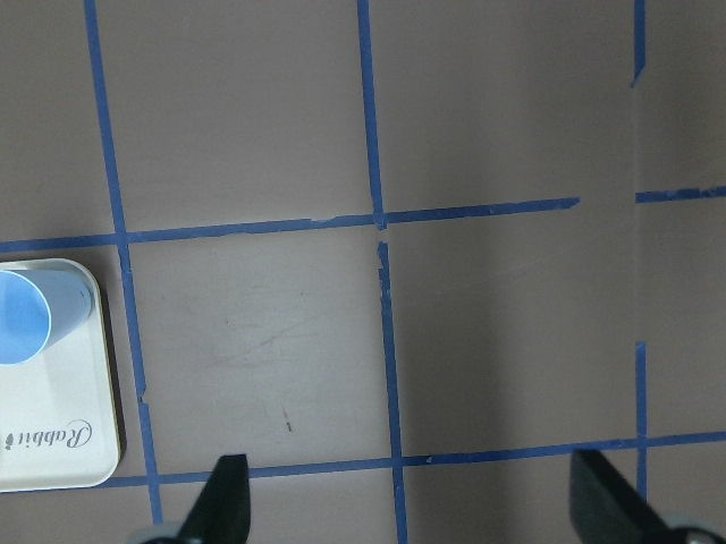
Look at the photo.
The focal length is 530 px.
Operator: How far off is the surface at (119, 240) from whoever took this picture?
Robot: 19.2 in
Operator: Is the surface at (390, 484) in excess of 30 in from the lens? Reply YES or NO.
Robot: NO
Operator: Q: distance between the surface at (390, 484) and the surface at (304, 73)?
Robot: 15.7 in
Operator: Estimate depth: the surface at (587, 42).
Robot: 18.4 in
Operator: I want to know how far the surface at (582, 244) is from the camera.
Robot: 19.3 in
